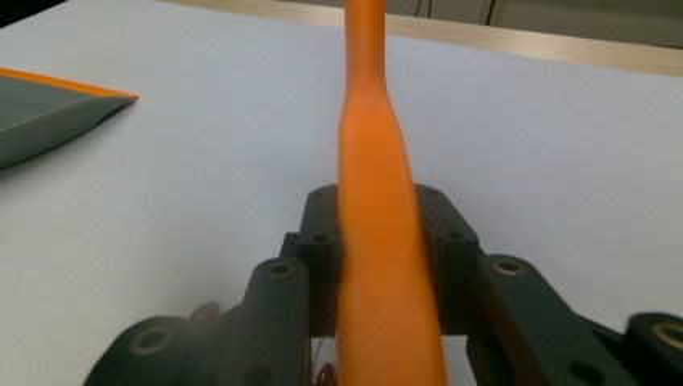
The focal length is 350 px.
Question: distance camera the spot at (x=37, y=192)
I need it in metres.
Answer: About 0.204 m from the camera.

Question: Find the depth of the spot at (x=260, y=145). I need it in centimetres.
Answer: It's 22.4 cm away.

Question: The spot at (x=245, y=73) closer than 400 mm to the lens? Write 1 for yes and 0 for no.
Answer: 1

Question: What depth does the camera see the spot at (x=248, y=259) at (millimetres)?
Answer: Roughly 167 mm from the viewpoint.

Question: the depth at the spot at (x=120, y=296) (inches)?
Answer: I'd estimate 6.1 in.

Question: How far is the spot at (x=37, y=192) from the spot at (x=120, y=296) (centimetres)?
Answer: Estimated: 10.3 cm.

